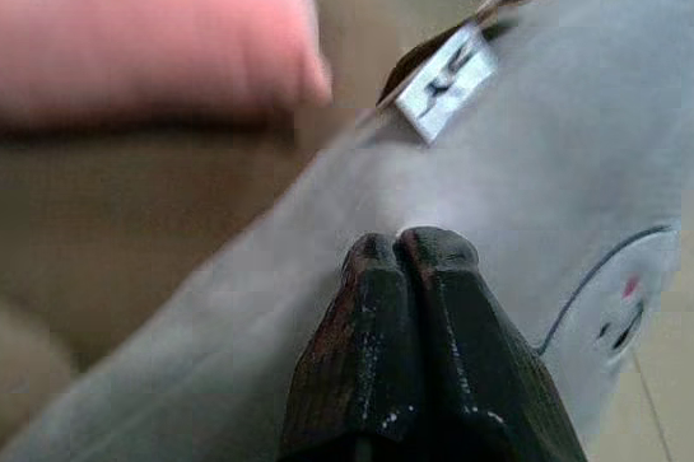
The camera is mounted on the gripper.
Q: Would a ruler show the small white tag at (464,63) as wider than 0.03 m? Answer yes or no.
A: No.
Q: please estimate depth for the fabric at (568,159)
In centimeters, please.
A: It's about 13.7 cm away.
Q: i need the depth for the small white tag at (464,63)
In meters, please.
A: The depth is 0.129 m.
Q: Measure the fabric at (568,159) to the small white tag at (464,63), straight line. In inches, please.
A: Approximately 1.5 in.
